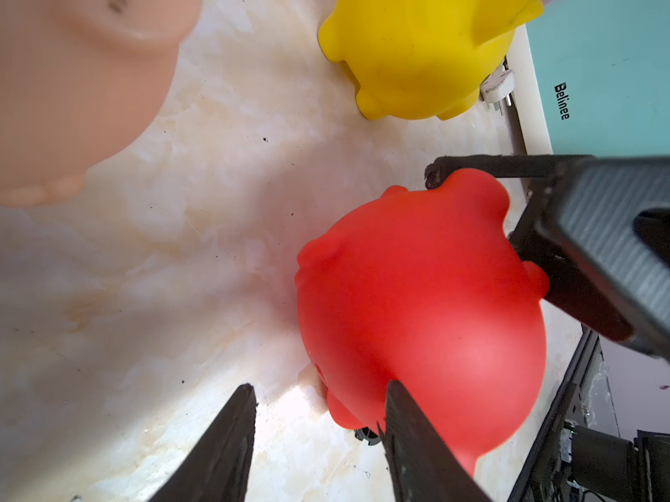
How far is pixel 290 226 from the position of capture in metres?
0.168

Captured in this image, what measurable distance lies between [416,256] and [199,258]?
0.100 meters

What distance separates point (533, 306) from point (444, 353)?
3.6cm

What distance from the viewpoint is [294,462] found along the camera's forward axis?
15.7 centimetres

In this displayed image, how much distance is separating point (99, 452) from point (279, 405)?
78mm

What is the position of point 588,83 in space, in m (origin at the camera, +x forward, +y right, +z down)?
(0.369, 0.319, -0.199)

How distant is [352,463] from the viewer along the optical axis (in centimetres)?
18.3

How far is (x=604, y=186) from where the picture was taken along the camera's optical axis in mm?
64

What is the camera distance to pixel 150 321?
11.7 cm

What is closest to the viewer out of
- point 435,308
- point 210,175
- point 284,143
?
point 435,308

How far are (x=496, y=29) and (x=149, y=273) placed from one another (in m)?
0.204

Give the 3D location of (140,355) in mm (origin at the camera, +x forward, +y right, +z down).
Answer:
(114, -82, 41)

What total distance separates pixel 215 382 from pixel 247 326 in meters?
0.028

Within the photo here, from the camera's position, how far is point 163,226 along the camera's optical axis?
0.404 feet

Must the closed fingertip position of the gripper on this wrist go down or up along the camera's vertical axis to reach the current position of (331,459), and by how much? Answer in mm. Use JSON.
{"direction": "down", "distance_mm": 70}

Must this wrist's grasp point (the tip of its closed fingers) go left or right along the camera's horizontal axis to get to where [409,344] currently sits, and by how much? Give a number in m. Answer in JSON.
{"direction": "right", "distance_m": 0.031}

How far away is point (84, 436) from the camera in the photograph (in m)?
0.101

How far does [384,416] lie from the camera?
105mm

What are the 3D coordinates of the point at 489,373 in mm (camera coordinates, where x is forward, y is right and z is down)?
(95, 49, 36)

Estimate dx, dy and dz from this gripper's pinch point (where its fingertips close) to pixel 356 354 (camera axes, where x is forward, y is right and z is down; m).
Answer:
(0.007, 0.014, -0.012)

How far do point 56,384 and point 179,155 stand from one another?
0.098m

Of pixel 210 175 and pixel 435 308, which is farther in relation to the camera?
pixel 210 175

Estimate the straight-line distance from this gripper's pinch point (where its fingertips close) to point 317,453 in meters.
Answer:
0.094

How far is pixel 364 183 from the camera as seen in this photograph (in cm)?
21.5

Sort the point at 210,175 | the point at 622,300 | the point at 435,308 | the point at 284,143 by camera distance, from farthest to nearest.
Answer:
1. the point at 284,143
2. the point at 210,175
3. the point at 435,308
4. the point at 622,300

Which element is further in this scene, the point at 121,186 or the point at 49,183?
the point at 121,186
